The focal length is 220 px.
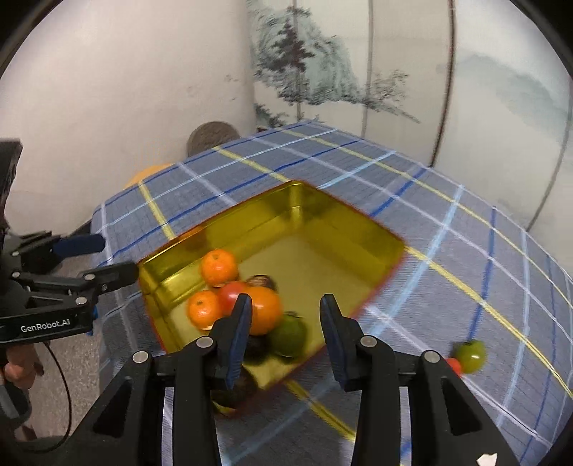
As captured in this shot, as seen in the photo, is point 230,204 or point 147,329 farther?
point 230,204

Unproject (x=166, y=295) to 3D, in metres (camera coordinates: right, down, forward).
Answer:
(-0.135, 0.059, 0.220)

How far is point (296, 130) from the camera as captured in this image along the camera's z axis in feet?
2.002

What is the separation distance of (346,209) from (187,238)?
185 millimetres

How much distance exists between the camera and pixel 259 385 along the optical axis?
0.158 metres

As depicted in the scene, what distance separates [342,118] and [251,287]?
4.081 feet

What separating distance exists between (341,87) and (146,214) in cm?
117.4

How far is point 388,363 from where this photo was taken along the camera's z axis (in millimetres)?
61

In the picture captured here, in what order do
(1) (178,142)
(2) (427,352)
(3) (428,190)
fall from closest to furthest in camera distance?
(2) (427,352), (3) (428,190), (1) (178,142)

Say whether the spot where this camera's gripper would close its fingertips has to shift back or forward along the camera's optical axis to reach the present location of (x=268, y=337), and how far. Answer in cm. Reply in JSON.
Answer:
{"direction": "forward", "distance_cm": 3.7}

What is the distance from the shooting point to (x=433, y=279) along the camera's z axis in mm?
226

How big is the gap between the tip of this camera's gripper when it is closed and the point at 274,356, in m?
0.080

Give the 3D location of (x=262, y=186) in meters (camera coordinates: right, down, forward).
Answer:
(-0.039, -0.099, 0.375)

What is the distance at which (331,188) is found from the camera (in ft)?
1.207

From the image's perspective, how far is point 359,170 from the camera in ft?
1.371

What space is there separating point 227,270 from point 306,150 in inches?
15.30

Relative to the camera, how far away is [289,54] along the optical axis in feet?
3.345

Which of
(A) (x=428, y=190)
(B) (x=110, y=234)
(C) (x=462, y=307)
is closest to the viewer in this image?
(C) (x=462, y=307)

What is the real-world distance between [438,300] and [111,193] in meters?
1.831

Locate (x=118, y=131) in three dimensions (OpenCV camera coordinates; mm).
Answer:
(-1127, -760, 1029)

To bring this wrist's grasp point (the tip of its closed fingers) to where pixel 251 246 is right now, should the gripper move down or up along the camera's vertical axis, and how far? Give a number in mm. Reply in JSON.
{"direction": "up", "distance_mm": 32}

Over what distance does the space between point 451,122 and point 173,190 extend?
89.6 centimetres

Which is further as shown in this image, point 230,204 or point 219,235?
point 230,204

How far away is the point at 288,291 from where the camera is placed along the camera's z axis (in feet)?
0.742

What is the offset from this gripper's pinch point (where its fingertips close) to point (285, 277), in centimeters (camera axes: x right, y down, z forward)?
(0.0, 0.1, 10.8)

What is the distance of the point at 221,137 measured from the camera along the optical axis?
151.2 centimetres

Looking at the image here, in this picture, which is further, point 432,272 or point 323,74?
point 323,74
